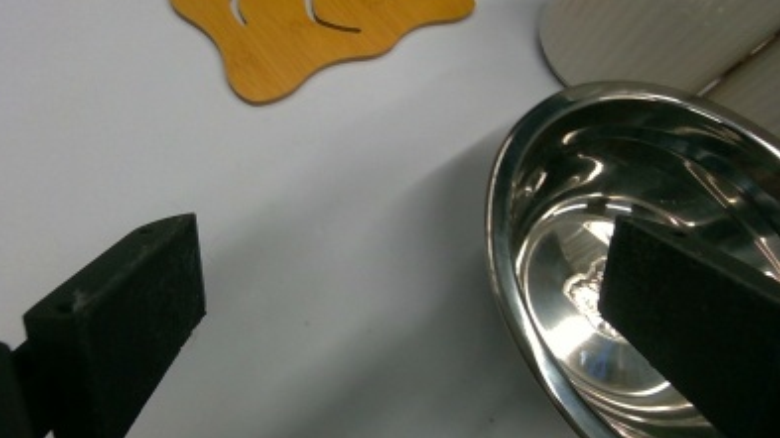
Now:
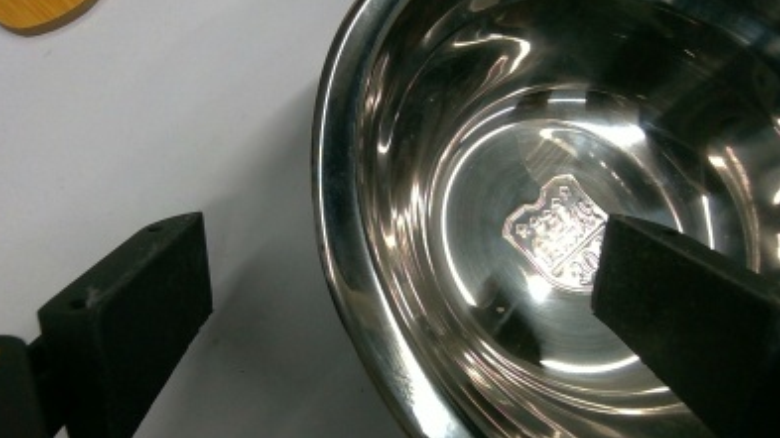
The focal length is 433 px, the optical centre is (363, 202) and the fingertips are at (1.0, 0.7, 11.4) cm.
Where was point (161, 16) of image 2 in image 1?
[341, 105]
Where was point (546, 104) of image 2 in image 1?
[605, 207]
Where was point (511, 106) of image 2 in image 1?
[581, 204]
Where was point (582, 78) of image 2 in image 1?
[632, 194]
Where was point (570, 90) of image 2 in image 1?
[622, 201]
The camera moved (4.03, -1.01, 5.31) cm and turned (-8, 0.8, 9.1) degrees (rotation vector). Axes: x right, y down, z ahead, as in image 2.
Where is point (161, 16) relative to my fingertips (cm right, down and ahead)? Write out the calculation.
Same point in image 1: (341, 105)
Lens distortion: small
Without the rotation = (341, 105) rotated by (8, -0.8, -9.1) degrees = (313, 45)
Shift in x = 313 − 161 = 152 px
Pixels from centre = 313 − 363 = -50 px
Depth = (focal length × move right − pixels from centre × move ahead) ÷ shift = (433 × 4.03 − (-50) × 5.31) ÷ 152 = (1744.99 − (-265.5)) ÷ 152 = 2010.49 ÷ 152 = 13.2 cm
Right of the camera = (x − centre x) × depth ÷ focal length = (161 − 363) × 13.2 ÷ 433 = -6.2 cm
Down from the camera = (y − centre y) × depth ÷ focal length = (16 − 202) × 13.2 ÷ 433 = -5.7 cm
From the fingertips = (right, down, depth) − fingertips = (-6.2, -5.7, 13.2) − (1.0, 0.7, 11.4) = (-7.2, -6.4, 1.8) cm
Would the fingertips close on that exact spot? no
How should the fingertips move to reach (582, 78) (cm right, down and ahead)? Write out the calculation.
Same point in image 1: (632, 194)
Lens distortion: small, but the parallax is too slight for a reliable depth
Depth by eye ≈ 12.2 cm
Right of the camera = (x − centre x) × depth ÷ focal length = (582 − 363) × 12.2 ÷ 433 = 6.2 cm
Down from the camera = (y − centre y) × depth ÷ focal length = (78 − 202) × 12.2 ÷ 433 = -3.5 cm
From the fingertips = (right, down, depth) − fingertips = (6.2, -3.5, 12.2) − (1.0, 0.7, 11.4) = (5.2, -4.2, 0.8) cm
Would the fingertips close on that exact spot? no
